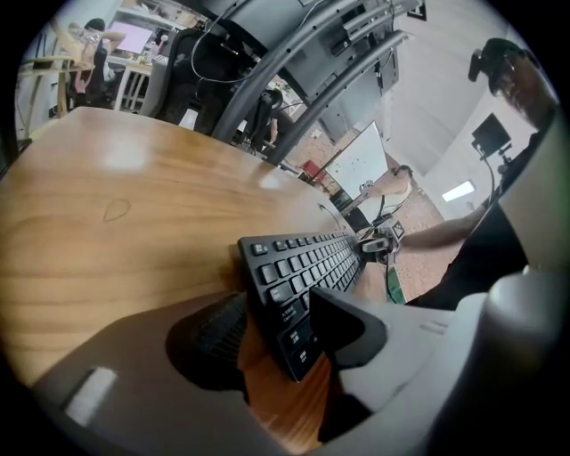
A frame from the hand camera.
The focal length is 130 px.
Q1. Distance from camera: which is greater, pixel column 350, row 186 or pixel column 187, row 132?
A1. pixel column 350, row 186

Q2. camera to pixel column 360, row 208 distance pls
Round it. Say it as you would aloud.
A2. one hundred thirty-six centimetres

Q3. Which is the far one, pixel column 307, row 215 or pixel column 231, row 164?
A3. pixel column 307, row 215

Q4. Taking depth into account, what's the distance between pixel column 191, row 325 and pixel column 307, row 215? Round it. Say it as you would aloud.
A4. thirty-two centimetres

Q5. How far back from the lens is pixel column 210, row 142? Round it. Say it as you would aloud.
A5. twenty-four centimetres

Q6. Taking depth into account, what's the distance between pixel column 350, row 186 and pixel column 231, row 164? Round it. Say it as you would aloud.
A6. two hundred fourteen centimetres

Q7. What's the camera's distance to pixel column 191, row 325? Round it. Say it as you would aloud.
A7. four centimetres

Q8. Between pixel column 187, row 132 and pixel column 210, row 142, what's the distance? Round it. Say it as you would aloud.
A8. five centimetres

